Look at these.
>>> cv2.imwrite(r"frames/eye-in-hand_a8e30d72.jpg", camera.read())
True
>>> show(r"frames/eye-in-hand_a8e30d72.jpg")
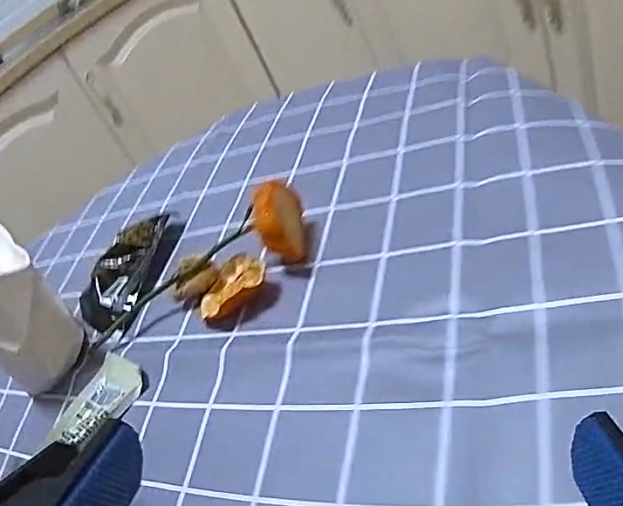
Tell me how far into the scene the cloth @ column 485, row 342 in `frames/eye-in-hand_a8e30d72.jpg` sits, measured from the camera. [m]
roughly 0.185 m
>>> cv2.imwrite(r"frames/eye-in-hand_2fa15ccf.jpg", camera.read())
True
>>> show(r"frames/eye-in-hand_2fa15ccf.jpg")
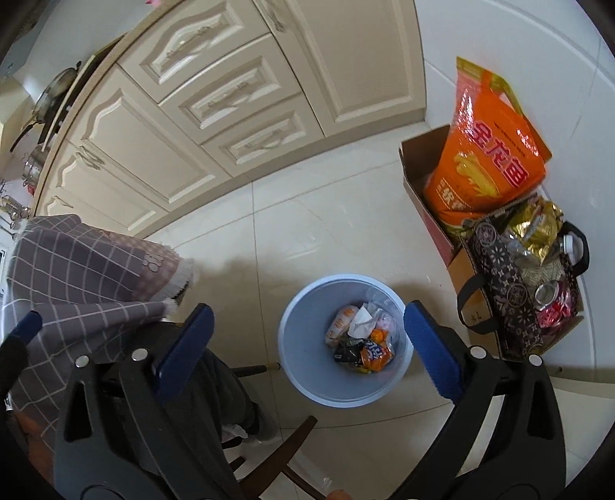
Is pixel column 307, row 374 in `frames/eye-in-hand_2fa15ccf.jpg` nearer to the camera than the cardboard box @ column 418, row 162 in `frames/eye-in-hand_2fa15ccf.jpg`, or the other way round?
pixel column 307, row 374 in `frames/eye-in-hand_2fa15ccf.jpg`
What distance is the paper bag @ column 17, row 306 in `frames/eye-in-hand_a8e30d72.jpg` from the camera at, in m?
roughly 0.240 m
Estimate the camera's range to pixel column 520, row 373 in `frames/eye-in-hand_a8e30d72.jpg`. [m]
roughly 0.170 m
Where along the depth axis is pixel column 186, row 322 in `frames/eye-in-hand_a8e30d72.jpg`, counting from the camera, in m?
roughly 0.264 m
